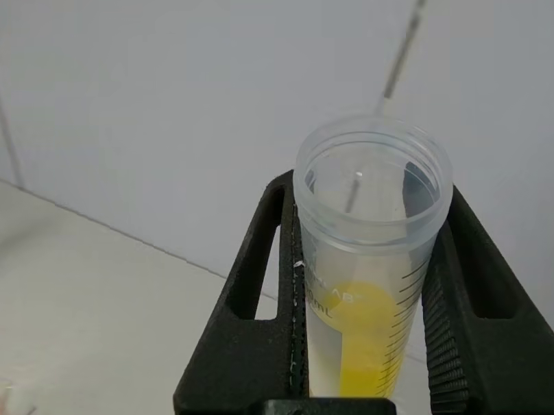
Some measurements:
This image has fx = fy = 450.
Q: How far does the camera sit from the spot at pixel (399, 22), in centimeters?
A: 30.2
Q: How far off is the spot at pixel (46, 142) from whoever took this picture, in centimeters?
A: 53.4
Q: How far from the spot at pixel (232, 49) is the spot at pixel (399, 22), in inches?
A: 5.4
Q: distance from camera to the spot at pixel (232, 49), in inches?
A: 14.4
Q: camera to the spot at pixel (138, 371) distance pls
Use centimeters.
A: 46.3
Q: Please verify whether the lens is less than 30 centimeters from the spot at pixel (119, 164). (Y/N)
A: N.
